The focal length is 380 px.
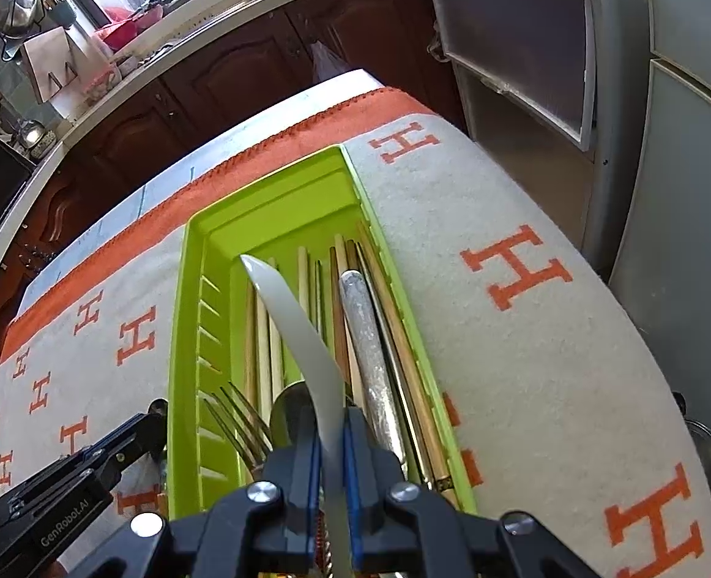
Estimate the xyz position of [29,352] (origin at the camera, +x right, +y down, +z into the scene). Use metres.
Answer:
(-0.420, 0.072, 0.343)

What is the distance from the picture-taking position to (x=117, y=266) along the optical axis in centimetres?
34.8

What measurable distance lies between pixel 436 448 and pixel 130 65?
1.524 m

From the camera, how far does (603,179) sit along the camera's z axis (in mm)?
533

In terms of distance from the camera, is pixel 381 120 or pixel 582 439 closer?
pixel 582 439

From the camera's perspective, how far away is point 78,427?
0.233m

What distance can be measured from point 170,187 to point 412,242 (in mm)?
341

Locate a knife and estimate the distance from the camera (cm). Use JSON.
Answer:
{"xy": [372, 352], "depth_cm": 17.7}

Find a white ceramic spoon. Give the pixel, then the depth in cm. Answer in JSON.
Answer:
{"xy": [298, 328], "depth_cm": 11.0}

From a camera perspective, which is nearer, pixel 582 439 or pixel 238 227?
pixel 582 439

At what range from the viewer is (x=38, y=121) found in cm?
80.7

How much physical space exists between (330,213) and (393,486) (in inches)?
8.10

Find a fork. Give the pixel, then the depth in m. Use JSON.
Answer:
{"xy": [237, 426], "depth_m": 0.175}

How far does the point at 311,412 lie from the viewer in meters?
0.109

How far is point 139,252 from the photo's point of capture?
340 mm

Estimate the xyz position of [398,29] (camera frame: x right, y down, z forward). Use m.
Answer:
(0.128, -0.715, 0.846)

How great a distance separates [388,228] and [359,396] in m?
0.112

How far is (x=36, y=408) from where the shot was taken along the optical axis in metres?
0.271

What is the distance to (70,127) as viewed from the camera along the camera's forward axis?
0.877 metres

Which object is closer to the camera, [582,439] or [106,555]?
[106,555]

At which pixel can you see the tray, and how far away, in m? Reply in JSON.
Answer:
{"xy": [185, 322], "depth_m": 0.188}
